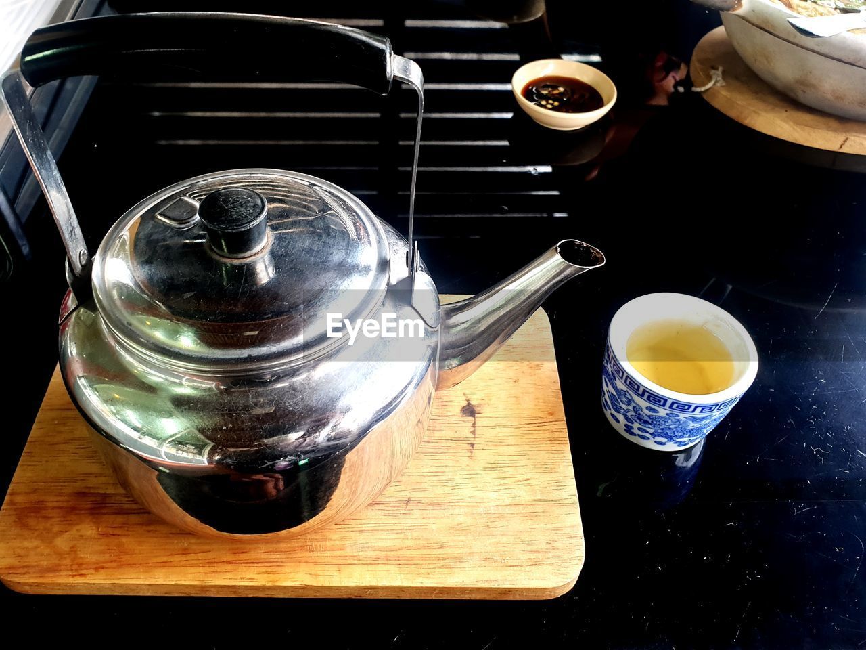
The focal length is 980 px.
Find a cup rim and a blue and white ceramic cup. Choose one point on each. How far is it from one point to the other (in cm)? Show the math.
Cup rim: pixel (701, 306), depth ≈ 50.1 cm
Blue and white ceramic cup: pixel (655, 401), depth ≈ 46.4 cm
Gap across the image ≈ 5.6 cm
Depth gap = 50.1 − 46.4 = 3.7 cm
Total distance = √(gap across the image² + depth gap²) = √(5.6² + 3.7²) = 6.7 cm
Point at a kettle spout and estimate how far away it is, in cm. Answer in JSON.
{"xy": [506, 309], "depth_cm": 45.5}
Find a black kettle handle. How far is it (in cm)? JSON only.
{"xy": [208, 49], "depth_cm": 37.6}
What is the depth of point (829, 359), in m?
0.562
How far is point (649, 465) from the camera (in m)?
0.504
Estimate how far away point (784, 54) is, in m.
0.601
